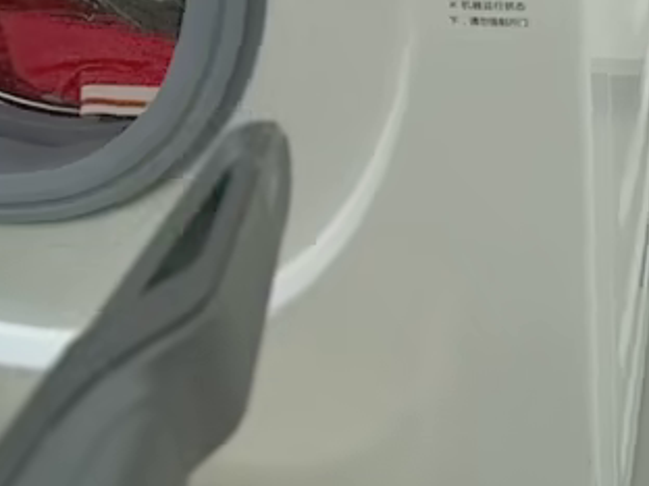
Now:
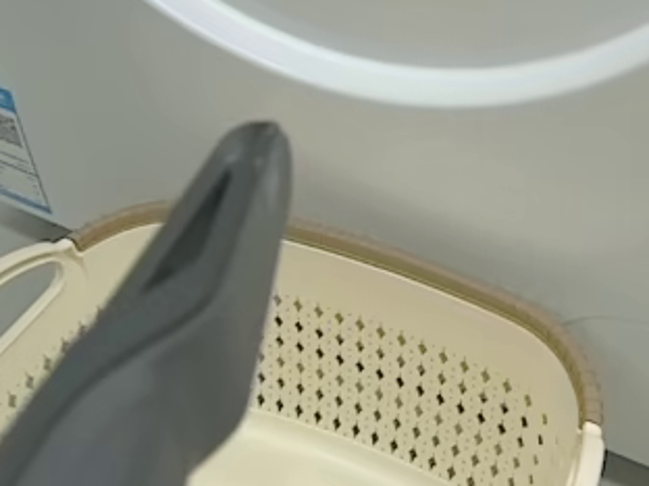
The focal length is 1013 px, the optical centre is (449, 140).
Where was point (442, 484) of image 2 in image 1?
out of view
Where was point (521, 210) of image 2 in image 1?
[240, 440]
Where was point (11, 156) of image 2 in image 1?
out of view
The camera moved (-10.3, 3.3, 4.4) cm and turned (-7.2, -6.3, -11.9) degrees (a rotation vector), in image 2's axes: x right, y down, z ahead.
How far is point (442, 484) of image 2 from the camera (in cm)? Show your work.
Same point in image 1: out of view, so can't triangulate
Depth ≈ 54.2 cm
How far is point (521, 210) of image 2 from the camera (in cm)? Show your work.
Same point in image 1: (240, 440)
Lens distortion: small
With the camera's turn undone = (240, 440) rotated by (7.2, 6.3, 11.9) degrees = (316, 267)
Disparity in x = 316 − 521 = -205 px
Pixels from centre = 316 − 449 = -133 px
Depth = (focal length × move right − pixels from centre × move ahead) / disparity = (1013 × (-10.3) − (-133) × 4.4) / (-205) = (-10433.9 − (-585.2)) / (-205) = -9848.7 / (-205) = 48.0 cm
